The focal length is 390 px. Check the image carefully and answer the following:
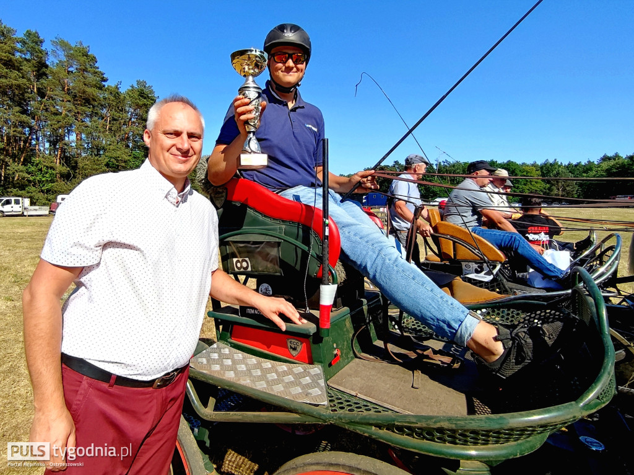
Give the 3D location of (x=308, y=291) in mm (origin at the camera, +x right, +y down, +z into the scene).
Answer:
(-54, 349, 2559)

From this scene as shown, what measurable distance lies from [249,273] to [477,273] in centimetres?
325

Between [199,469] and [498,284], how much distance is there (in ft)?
12.5

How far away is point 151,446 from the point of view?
5.63 feet

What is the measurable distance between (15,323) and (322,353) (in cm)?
536

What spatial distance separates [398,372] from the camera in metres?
2.45

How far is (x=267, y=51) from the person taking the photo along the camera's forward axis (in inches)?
104

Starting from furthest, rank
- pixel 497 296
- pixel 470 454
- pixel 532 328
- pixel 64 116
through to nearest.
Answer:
pixel 64 116 → pixel 497 296 → pixel 532 328 → pixel 470 454

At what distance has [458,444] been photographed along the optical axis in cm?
155

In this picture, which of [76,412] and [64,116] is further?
[64,116]

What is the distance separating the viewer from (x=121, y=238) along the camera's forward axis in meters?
1.46

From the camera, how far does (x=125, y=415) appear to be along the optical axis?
1.57m

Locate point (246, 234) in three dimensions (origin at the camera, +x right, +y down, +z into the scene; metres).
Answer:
(-0.44, -0.02, 2.45)

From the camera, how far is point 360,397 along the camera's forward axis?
2107 millimetres

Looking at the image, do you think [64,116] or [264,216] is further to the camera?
[64,116]

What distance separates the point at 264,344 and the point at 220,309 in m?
0.47

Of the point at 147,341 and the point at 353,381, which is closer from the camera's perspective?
the point at 147,341

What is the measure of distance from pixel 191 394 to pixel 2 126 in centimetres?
5188

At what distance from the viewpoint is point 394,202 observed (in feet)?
20.1

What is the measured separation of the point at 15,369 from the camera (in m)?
4.07

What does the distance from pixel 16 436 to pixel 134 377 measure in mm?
2363

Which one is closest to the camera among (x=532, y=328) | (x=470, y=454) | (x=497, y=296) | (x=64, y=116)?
(x=470, y=454)

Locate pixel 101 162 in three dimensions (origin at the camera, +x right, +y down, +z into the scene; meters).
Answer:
(-22.88, -7.91, 41.62)
